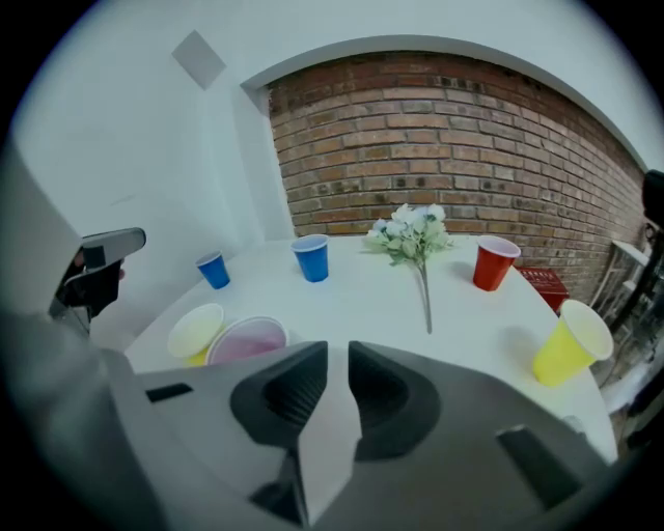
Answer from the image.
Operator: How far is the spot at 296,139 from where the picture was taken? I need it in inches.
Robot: Along the camera's viewing axis, the spot at 296,139 is 21.4 in out.
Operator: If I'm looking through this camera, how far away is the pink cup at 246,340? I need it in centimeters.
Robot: The distance between the lens and the pink cup at 246,340 is 13.0 cm.
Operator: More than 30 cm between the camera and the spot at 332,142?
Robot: yes
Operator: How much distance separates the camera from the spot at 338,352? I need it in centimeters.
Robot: The distance between the lens and the spot at 338,352 is 17.0 cm.
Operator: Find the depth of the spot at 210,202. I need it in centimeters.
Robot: The depth of the spot at 210,202 is 47.5 cm.
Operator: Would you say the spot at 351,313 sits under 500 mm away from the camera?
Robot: yes
